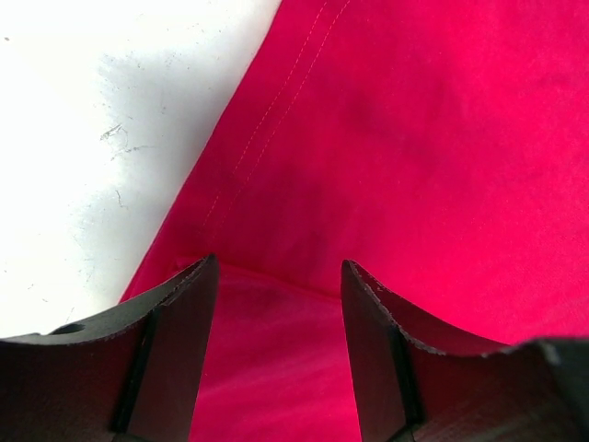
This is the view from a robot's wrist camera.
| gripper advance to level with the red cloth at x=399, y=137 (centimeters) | 5.6 |
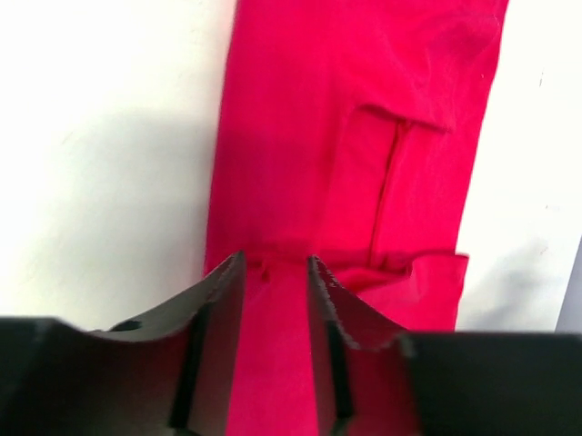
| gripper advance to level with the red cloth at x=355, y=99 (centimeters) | 13.4 |
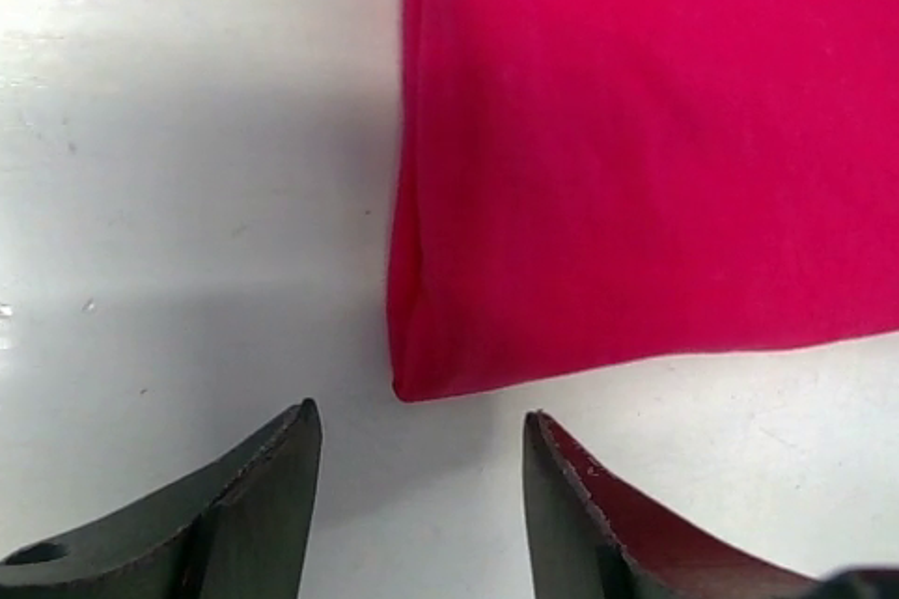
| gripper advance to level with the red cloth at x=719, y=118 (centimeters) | 7.6 |
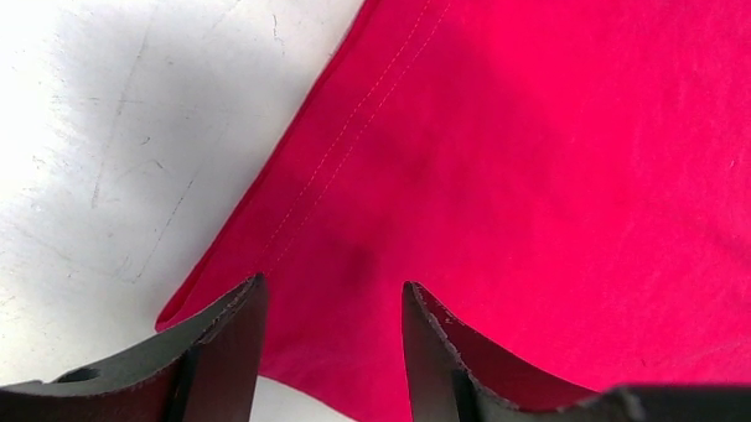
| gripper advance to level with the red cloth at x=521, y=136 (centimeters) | 7.5 |
